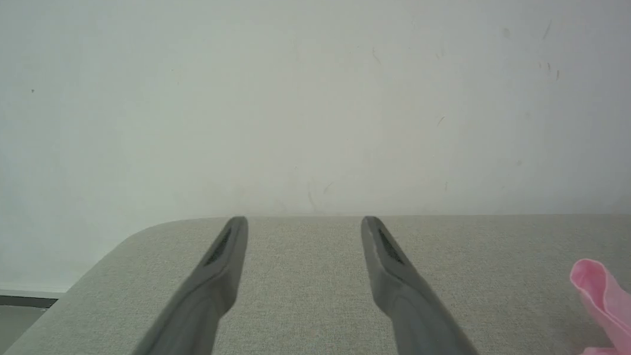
Query: How far is the spot at [10, 163] from where the picture was taken? Round it. Tell me briefly.
Result: About 58 centimetres from the camera.
Query: Give me the depth of the spot at [536, 31]. Round it. Tell me briefly.
Result: About 45 centimetres.
Query: What's the range from the camera to the spot at [267, 202]? Round it. Answer in a sentence.
Result: Its depth is about 60 centimetres.
Query: Can you tell how far the spot at [547, 211] is from the camera? Round it. Answer in a sentence.
Result: I'd estimate 56 centimetres.
Query: Along the viewing direction, how far away is the spot at [442, 90]? Round it. Answer in a sentence.
Result: I'd say 49 centimetres.
Query: Find the depth of the spot at [317, 135]. Round it. Tell me briefly.
Result: Maybe 53 centimetres.
